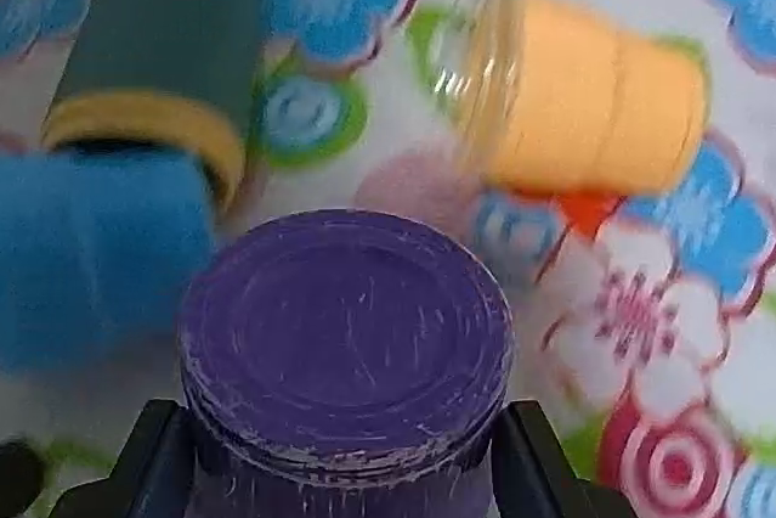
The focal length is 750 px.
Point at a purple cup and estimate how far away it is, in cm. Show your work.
Location: (344, 344)
Edges: (196, 437), (490, 437)
Size in pixels = 490 - 196 = 294 px
Actual size: about 4.1 cm
Distance = focal length * actual size / size in pixels = 750 * 4.1 / 294 = 10.5 cm
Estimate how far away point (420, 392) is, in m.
0.10
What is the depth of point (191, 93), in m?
0.22
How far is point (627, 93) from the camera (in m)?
0.21
